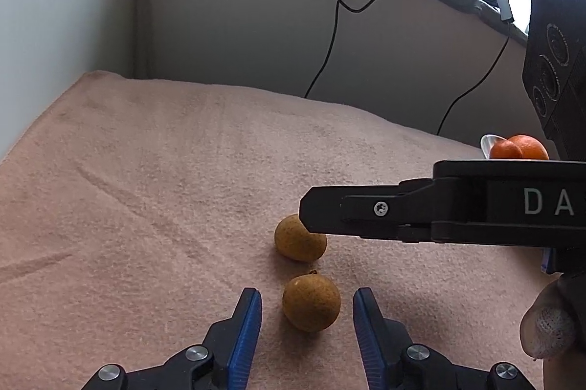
The pink towel is at a depth of 135 mm.
The round brown fruit at (x=312, y=298) is approximately 25 mm in width.
